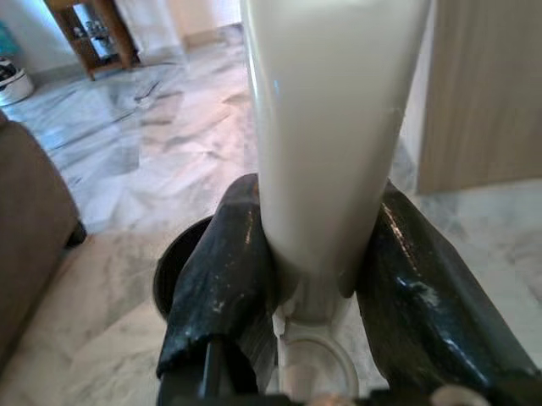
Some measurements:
camera-nearest of the pale dustpan handle near (321, 144) and pixel (118, 326) ... the pale dustpan handle near (321, 144)
pixel (88, 335) depth (from camera) ... 94.6 centimetres
depth at pixel (419, 102) ... 90.2 centimetres
pixel (493, 44) depth from viewpoint ... 76.4 centimetres
depth to pixel (494, 222) ... 92.1 centimetres
Distance (pixel (118, 326), the pale dustpan handle near (321, 144)) ... 103.2 centimetres
